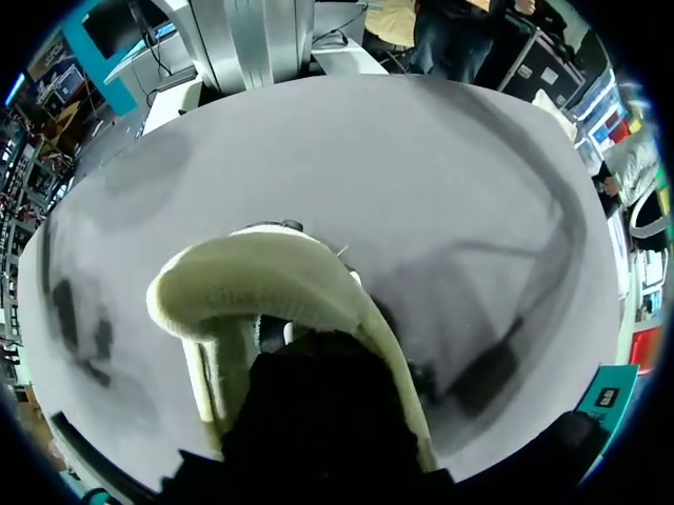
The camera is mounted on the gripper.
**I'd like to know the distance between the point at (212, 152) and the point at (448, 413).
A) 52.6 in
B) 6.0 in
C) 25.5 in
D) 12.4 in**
D)

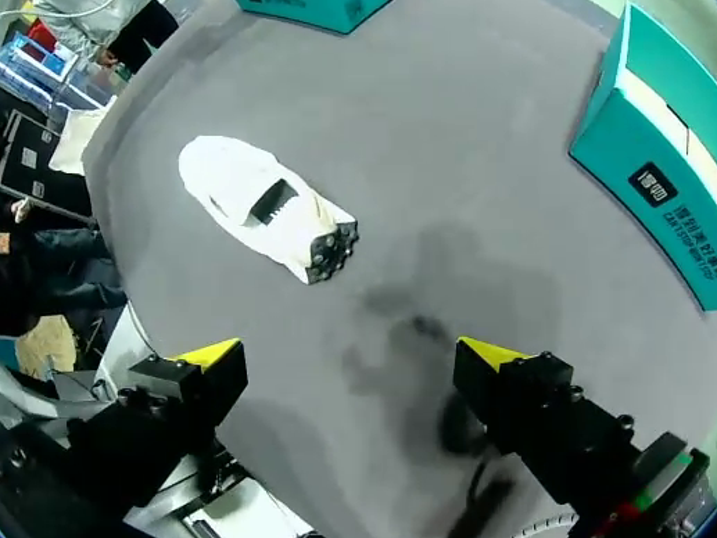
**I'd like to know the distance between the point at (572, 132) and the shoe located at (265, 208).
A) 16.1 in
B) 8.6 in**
A)

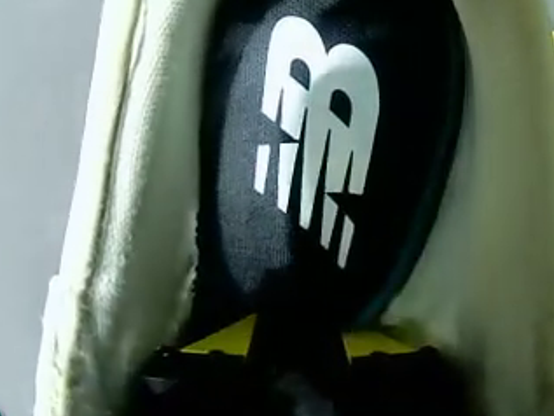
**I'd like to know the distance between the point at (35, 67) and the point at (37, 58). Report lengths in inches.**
0.2 in

